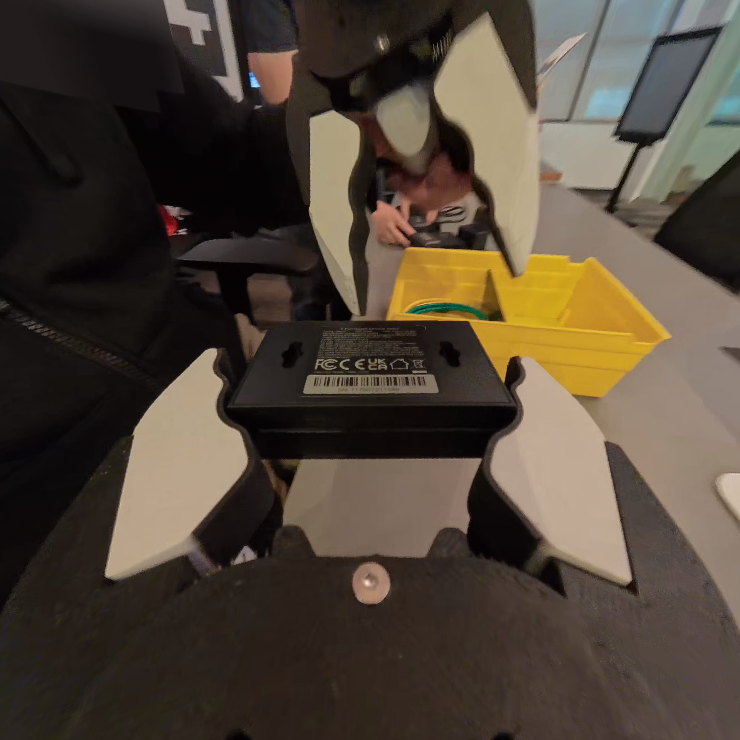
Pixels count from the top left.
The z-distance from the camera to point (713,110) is 337.5 centimetres.
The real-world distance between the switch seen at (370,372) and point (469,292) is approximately 47.2 centimetres.
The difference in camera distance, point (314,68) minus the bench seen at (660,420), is -22.7 centimetres.
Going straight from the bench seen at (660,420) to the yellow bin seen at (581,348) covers 14.2 centimetres.
